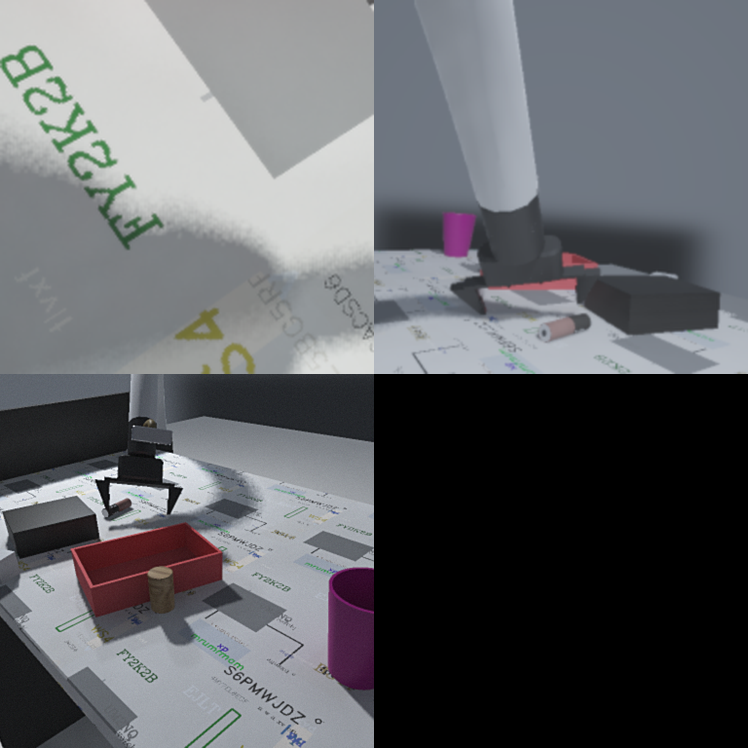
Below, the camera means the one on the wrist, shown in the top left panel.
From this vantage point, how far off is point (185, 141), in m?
0.152 m
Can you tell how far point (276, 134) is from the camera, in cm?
15.6 cm
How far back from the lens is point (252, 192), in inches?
5.9 in
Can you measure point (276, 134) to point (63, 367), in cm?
8.3 cm
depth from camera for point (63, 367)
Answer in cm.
12.9 cm
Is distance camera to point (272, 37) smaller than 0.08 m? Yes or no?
no
